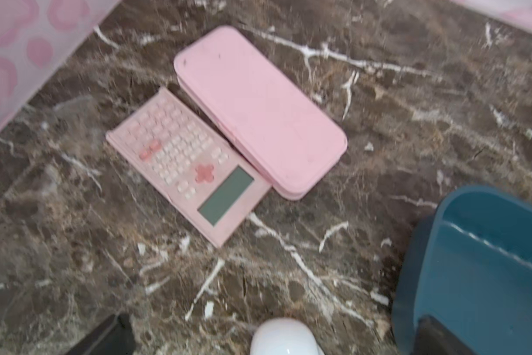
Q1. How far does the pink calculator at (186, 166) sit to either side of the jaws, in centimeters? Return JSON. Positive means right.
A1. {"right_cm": -8.4}

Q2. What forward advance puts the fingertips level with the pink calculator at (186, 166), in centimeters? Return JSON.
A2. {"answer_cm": 19.9}

